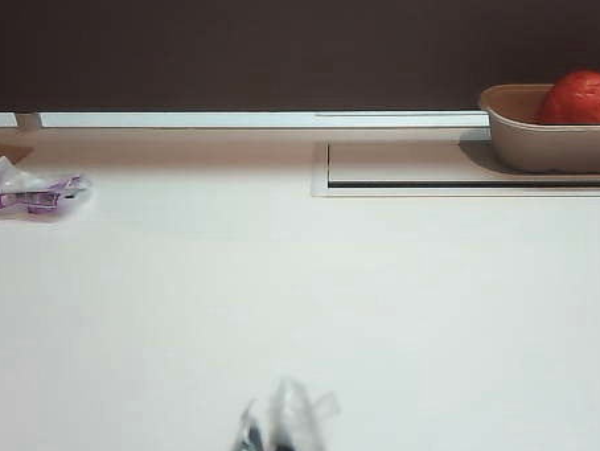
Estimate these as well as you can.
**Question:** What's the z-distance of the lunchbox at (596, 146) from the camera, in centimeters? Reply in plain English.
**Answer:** The lunchbox at (596, 146) is at a depth of 49.1 cm.

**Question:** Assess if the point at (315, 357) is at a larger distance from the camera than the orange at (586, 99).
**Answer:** No

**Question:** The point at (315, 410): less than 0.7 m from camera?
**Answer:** Yes

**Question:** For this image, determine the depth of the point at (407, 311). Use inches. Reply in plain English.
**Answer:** The z-distance from the camera to the point at (407, 311) is 14.4 in.

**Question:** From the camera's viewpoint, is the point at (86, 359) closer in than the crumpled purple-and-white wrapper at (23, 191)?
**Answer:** Yes

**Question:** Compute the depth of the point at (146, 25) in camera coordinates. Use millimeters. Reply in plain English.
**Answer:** The camera is separated from the point at (146, 25) by 573 mm.

